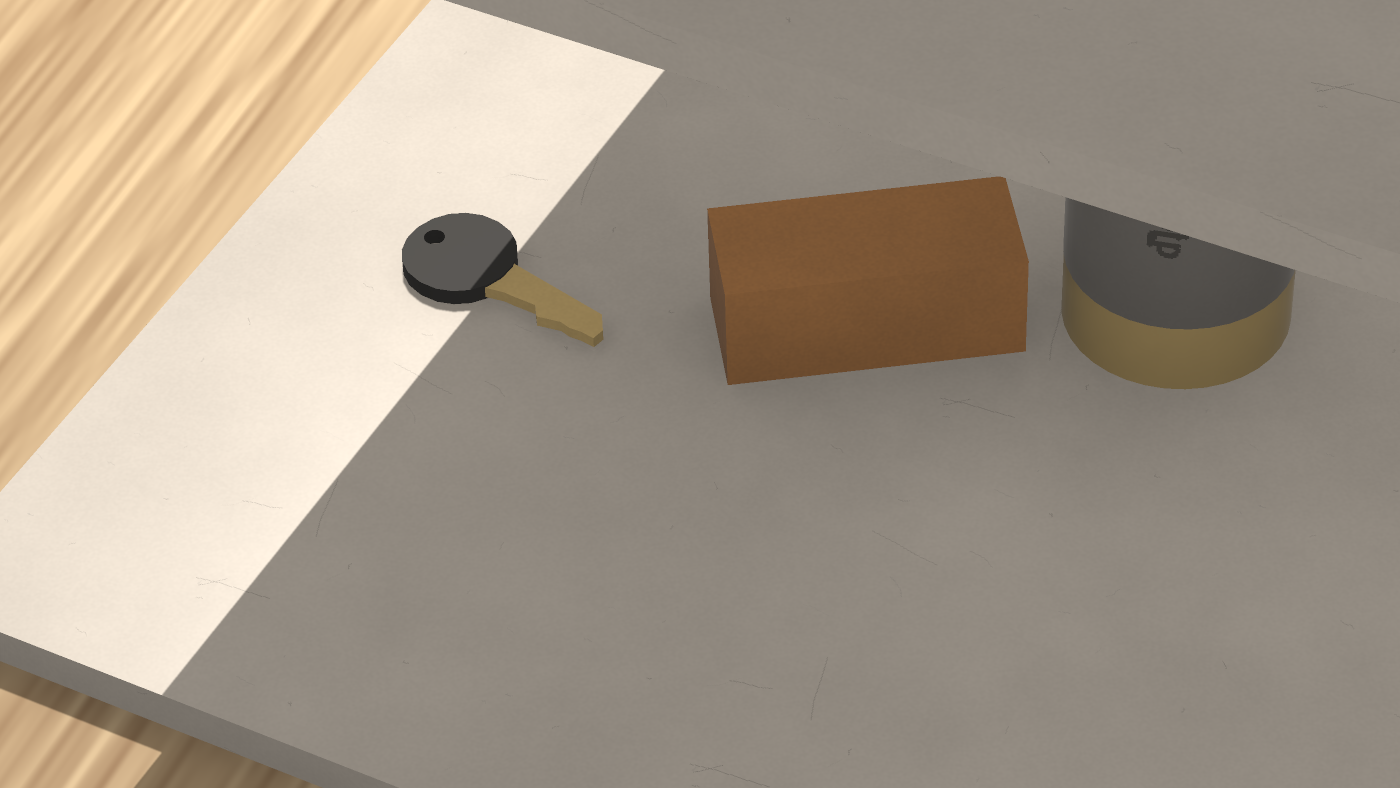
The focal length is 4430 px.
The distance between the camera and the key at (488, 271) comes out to 32 in.
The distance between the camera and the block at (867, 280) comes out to 31 in.
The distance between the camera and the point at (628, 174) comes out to 33 in.
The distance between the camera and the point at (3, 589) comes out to 30 in.
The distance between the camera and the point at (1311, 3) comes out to 23 in.
